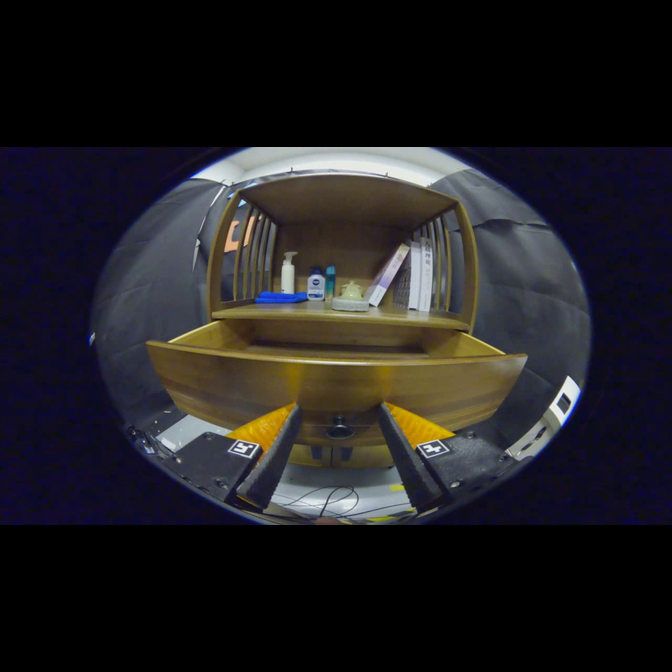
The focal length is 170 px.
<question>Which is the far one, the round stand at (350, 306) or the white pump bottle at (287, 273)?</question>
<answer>The white pump bottle.</answer>
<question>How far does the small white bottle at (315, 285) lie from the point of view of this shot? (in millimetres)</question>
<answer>555 mm.</answer>
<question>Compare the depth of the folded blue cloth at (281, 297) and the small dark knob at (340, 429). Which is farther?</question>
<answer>The folded blue cloth.</answer>
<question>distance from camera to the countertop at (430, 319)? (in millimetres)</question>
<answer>307 mm.</answer>
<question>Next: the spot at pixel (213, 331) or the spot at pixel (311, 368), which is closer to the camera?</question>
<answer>The spot at pixel (311, 368).</answer>
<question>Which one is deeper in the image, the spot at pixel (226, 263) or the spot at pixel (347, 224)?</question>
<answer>The spot at pixel (226, 263).</answer>
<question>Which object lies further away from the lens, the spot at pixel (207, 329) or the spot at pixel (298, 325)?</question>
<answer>The spot at pixel (298, 325).</answer>
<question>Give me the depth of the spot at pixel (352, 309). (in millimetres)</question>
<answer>312 mm.</answer>
